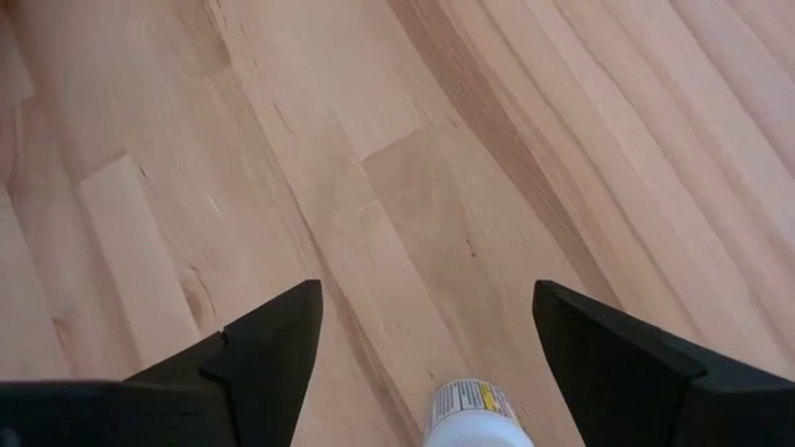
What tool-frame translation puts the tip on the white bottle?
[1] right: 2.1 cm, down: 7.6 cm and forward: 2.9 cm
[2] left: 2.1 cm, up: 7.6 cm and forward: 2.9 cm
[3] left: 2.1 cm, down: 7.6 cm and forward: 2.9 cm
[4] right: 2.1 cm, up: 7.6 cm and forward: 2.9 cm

1

